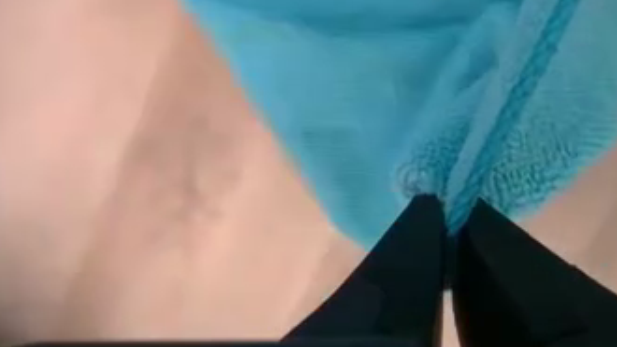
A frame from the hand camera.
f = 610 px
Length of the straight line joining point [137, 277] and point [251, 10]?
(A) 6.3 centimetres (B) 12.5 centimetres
B

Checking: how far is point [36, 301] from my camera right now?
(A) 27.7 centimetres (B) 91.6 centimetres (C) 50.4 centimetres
A

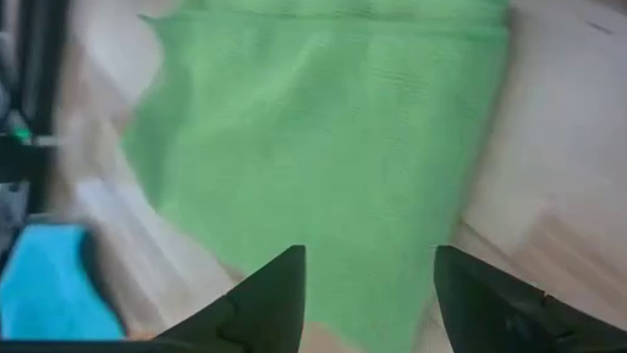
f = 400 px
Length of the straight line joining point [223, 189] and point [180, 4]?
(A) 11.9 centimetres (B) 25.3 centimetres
A

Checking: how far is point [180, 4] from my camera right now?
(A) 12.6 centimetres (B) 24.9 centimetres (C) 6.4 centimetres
B

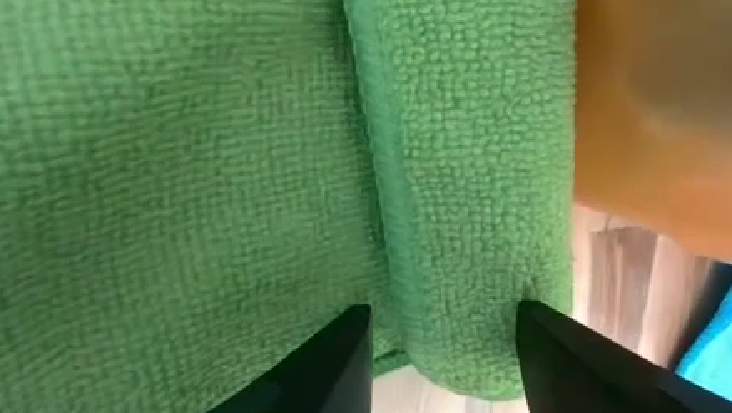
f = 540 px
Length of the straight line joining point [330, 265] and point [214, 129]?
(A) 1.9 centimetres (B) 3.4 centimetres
B

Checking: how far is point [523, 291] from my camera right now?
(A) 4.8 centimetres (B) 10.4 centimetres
B

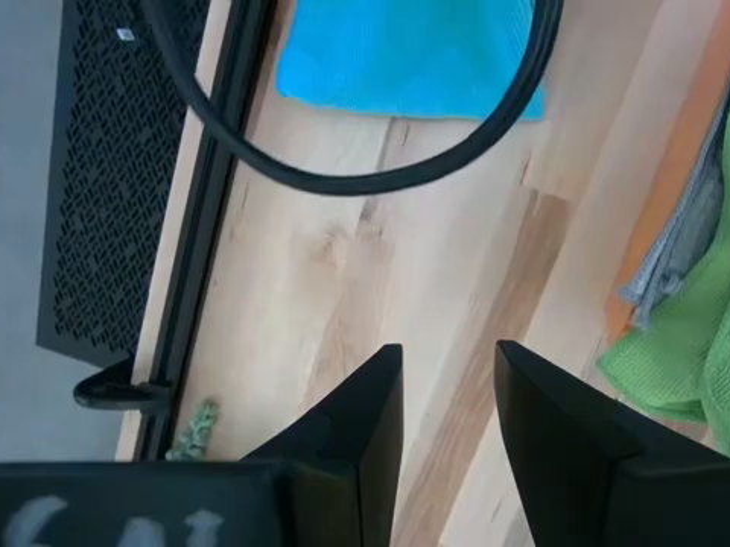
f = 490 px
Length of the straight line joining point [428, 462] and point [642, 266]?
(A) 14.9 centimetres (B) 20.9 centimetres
B

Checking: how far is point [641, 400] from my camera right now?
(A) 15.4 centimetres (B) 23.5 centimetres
B

